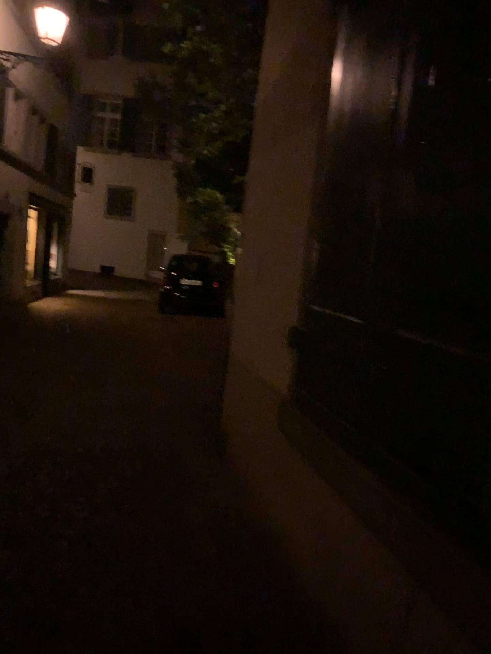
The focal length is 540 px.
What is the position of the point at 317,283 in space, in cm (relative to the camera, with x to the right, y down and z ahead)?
(33, -16, 246)

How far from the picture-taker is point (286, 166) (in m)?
2.97

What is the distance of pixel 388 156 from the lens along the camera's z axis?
6.08 ft

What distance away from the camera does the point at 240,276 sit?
3.43 metres

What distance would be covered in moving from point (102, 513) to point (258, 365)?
4.11 feet

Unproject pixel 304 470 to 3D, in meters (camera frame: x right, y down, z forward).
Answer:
(0.26, 0.65, 2.33)

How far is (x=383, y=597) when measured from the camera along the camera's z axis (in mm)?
1639

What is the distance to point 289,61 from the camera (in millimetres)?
2943

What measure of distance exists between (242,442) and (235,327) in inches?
27.9

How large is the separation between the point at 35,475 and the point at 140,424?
52.7 inches

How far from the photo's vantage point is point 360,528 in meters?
1.85

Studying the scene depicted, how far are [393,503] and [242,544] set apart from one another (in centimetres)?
152

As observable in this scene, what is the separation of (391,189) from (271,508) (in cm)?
171

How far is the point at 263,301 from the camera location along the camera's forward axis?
10.3ft

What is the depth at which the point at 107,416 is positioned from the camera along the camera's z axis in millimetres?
4914

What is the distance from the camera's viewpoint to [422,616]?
146cm

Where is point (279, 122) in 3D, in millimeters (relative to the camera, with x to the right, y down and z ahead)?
(193, -1113, 3066)
